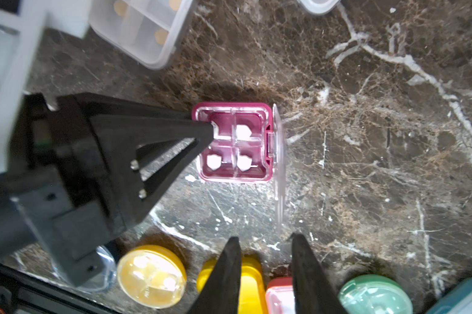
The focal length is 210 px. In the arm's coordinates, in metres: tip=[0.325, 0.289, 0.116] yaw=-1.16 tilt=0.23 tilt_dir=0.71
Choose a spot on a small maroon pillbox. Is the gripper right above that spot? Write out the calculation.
Small maroon pillbox: at (234, 142)
Spot straight below the gripper: (274, 163)
Gap right in the image ~ -0.036 m
Gap up in the image ~ 0.018 m
Image right, in the arm's axes = (cos(yaw), sin(yaw)) = (cos(-1.16), sin(-1.16)) = (0.399, -0.917)
Image up, in the arm's axes = (-sin(yaw), cos(yaw)) = (0.917, 0.399)
Move = gap right * image right + gap up * image up = -0.036 * (0.399, -0.917) + 0.018 * (0.917, 0.399) = (0.002, 0.040) m
Target = tip + move = (0.325, 0.289) + (0.002, 0.040) = (0.327, 0.329) m
Distance to move = sqrt(0.002**2 + 0.040**2) = 0.040 m
Lined up (within 0.02 m)? 0.040 >= 0.02, so no
